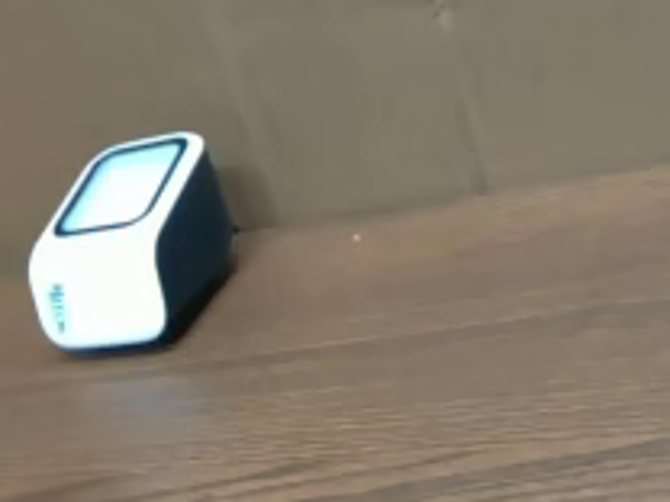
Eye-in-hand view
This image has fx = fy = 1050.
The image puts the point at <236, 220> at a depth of 72cm.
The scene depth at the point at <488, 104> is 63cm.
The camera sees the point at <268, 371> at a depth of 53cm.
